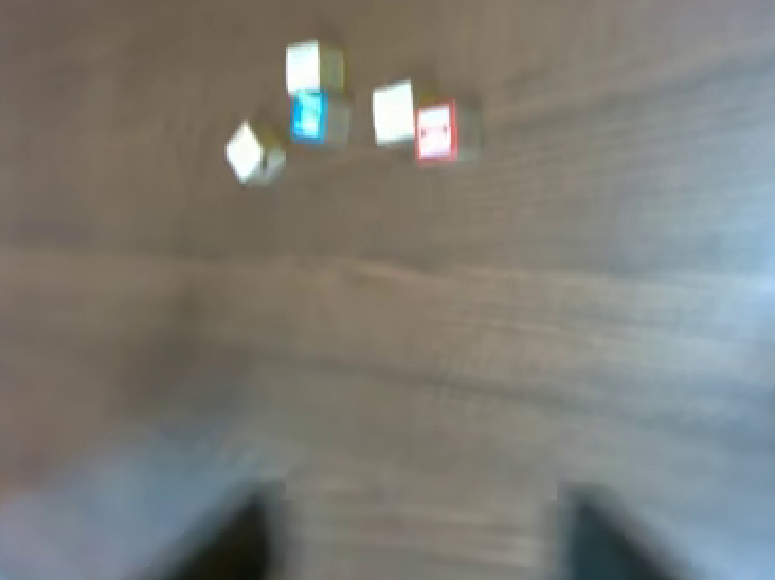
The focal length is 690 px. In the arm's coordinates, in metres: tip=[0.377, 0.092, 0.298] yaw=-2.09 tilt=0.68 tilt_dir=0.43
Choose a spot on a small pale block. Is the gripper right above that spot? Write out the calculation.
Small pale block: pixel (255, 153)
Going straight down, the gripper lands at: (750, 312)
Offset right in the picture ≈ -0.332 m
Offset up in the picture ≈ 0.098 m
Picture right, in the arm's axes = (cos(yaw), sin(yaw)) = (cos(-2.09), sin(-2.09)) = (-0.496, -0.868)
Picture up, in the arm's axes = (-sin(yaw), cos(yaw)) = (0.868, -0.496)
Move = offset right × picture right + offset up × picture up = -0.332 × (-0.496, -0.868) + 0.098 × (0.868, -0.496) = (0.250, 0.240) m
Goal = tip + move = (0.377, 0.092) + (0.250, 0.240) = (0.627, 0.332) m
Length of the move = √(0.250² + 0.240²) = 0.347 m
Lined up (within 0.02 m)? 0.347 ≥ 0.02, so no
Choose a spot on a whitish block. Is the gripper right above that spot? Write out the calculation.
Whitish block: pixel (316, 62)
Going straight down, the gripper lands at: (750, 312)
Offset right in the picture ≈ -0.270 m
Offset up in the picture ≈ 0.156 m
Picture right, in the arm's axes = (cos(yaw), sin(yaw)) = (cos(-2.09), sin(-2.09)) = (-0.496, -0.868)
Picture up, in the arm's axes = (-sin(yaw), cos(yaw)) = (0.868, -0.496)
Move = offset right × picture right + offset up × picture up = -0.270 × (-0.496, -0.868) + 0.156 × (0.868, -0.496) = (0.269, 0.157) m
Goal = tip + move = (0.377, 0.092) + (0.269, 0.157) = (0.646, 0.249) m
Length of the move = √(0.269² + 0.157²) = 0.311 m
Lined up (within 0.02 m)? 0.311 ≥ 0.02, so no
